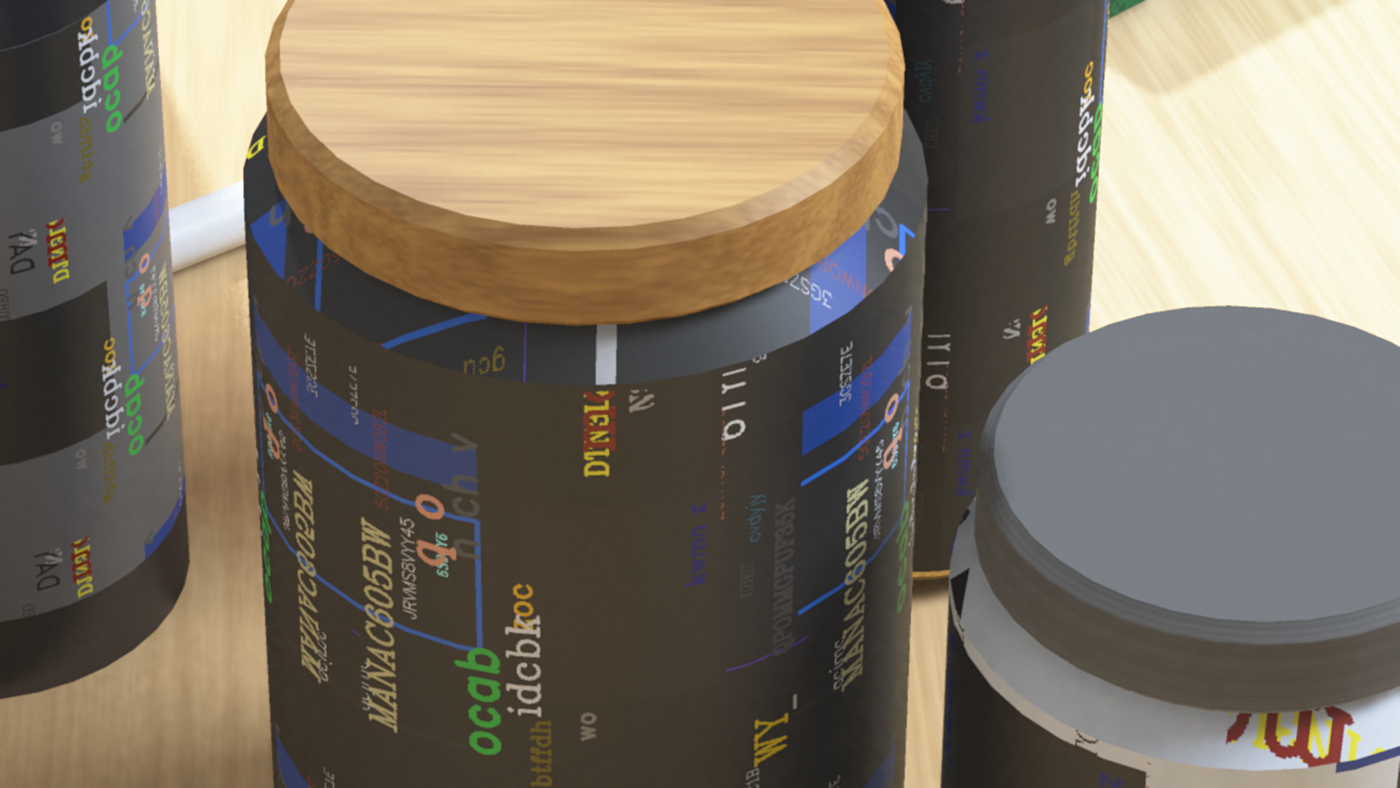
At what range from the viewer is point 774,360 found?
720 mm

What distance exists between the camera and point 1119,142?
3.191ft

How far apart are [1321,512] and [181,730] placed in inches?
8.05

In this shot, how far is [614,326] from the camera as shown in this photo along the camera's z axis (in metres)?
0.714

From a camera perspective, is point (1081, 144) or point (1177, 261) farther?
point (1177, 261)

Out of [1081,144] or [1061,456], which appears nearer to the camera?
[1061,456]

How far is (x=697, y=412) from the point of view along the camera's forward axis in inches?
28.30

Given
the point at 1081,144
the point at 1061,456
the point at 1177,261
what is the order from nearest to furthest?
the point at 1061,456, the point at 1081,144, the point at 1177,261

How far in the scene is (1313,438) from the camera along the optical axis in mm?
739

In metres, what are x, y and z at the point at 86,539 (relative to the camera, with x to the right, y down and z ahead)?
(-0.090, 0.021, 0.851)

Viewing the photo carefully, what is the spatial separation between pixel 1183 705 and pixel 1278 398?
4.8 cm

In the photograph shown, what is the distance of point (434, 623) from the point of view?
2.437 feet

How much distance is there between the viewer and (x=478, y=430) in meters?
0.720

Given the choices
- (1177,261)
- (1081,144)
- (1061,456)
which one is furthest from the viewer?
(1177,261)

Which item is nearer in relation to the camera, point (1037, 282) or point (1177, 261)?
point (1037, 282)

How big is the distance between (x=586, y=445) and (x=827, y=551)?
4.4 cm

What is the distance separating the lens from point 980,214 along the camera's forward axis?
2.743 ft

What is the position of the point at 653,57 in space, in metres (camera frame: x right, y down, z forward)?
(-0.006, -0.043, 0.734)

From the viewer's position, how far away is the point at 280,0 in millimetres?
1007

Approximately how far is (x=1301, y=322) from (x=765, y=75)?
8.2cm

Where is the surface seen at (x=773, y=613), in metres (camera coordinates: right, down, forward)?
(0.009, 0.028, 0.746)

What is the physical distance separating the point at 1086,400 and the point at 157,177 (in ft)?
0.522

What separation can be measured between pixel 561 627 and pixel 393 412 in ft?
0.121
